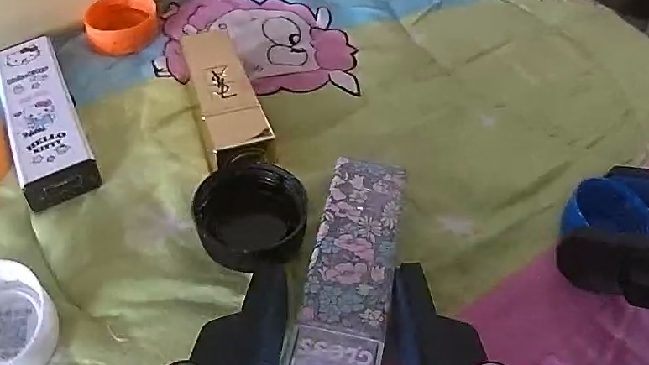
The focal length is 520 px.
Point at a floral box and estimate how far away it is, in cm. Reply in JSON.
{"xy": [353, 282], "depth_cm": 11.2}
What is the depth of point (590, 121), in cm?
19.3
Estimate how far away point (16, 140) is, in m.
0.138
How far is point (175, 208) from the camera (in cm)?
14.1
